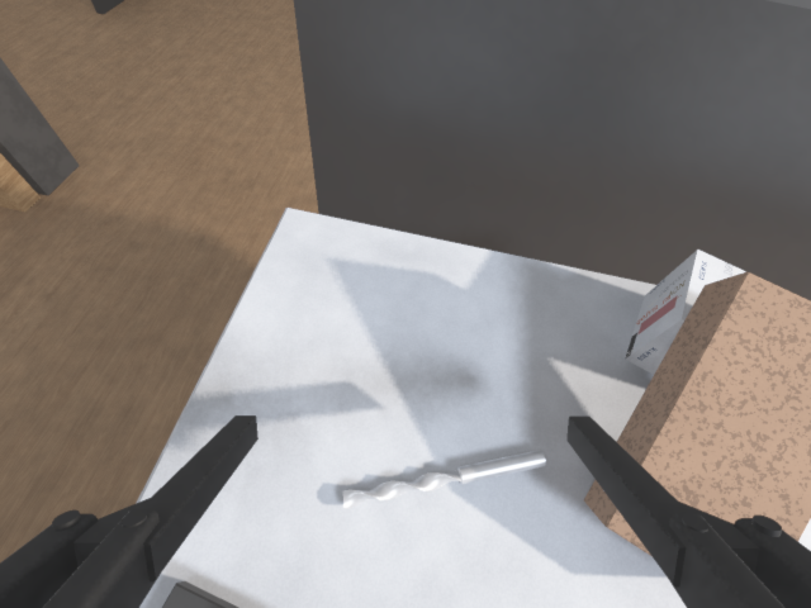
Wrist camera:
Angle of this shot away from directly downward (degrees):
33
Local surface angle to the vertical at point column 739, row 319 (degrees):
62
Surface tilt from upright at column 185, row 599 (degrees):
89
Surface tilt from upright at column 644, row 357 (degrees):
0
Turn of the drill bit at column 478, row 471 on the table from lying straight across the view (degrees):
12
